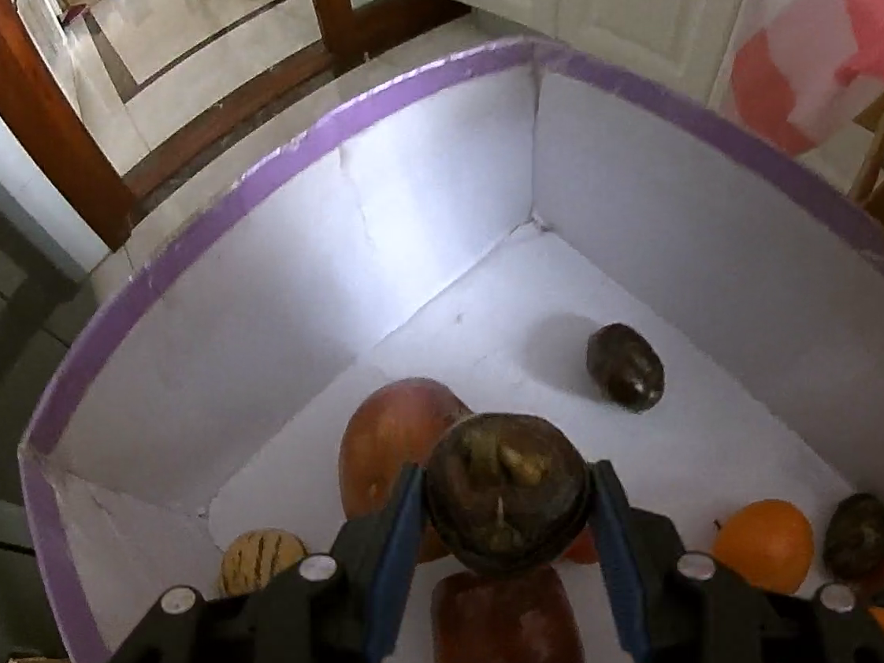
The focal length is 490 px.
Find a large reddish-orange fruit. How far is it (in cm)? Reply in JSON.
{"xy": [394, 437], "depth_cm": 15.1}
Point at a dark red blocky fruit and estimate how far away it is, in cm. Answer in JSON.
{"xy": [508, 650], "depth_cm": 13.5}
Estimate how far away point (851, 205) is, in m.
0.125
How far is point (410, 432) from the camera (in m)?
0.152
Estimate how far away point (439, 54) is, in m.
1.095
